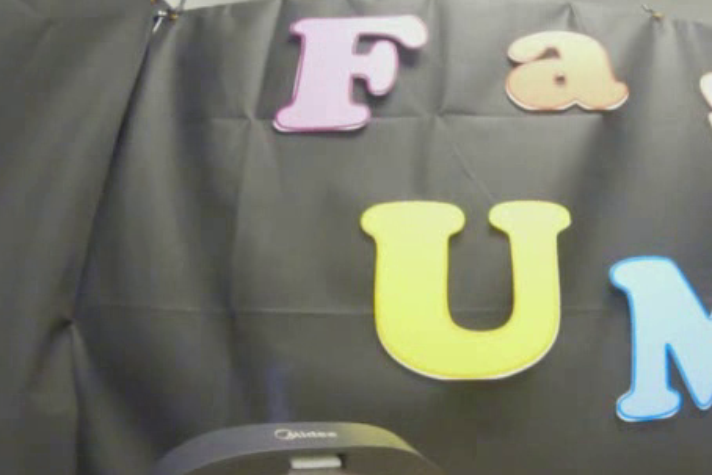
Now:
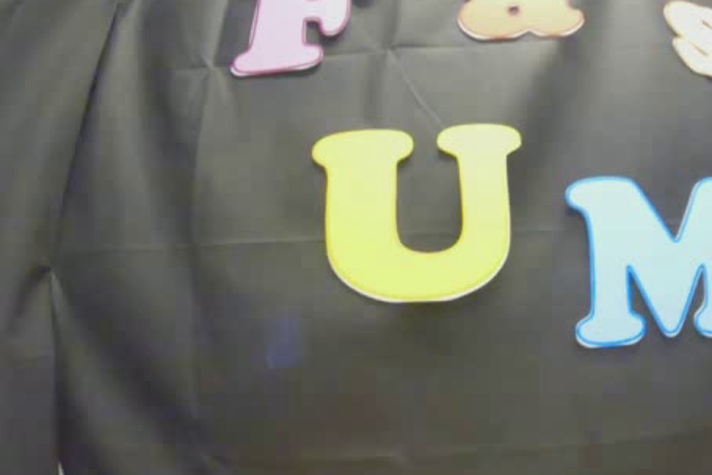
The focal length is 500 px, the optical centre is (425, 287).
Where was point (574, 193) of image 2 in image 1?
[618, 272]
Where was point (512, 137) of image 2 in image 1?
[561, 215]
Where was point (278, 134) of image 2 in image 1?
[323, 197]
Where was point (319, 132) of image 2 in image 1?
[367, 199]
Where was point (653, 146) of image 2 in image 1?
[689, 223]
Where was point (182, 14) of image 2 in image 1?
[220, 57]
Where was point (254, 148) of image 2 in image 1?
[298, 210]
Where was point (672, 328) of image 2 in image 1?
[705, 401]
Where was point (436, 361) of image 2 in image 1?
[484, 435]
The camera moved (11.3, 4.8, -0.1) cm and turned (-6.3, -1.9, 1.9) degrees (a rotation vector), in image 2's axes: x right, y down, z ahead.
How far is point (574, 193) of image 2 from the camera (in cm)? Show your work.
Match in image 1: (618, 272)
Lens distortion: too large to triangulate
Estimated depth ≈ 82.5 cm
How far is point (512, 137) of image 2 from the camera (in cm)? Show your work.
Match in image 1: (561, 215)
Lens distortion: too large to triangulate
Estimated depth ≈ 83.2 cm
